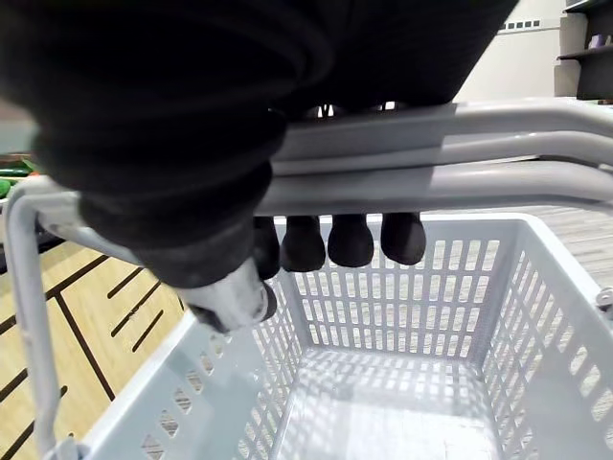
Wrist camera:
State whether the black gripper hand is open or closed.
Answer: The black hand is closed around the grey bars.
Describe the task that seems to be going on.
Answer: The robot hand seems to be holding a shopping basket by its handles to carry or move it.
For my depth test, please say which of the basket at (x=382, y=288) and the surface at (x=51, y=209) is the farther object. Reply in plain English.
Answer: Of the two, the basket at (x=382, y=288) and the surface at (x=51, y=209), the farther is the basket at (x=382, y=288).
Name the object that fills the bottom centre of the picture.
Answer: An empty light grey plastic basket.
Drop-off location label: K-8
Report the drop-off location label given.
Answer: The drop-off location label is K-8.
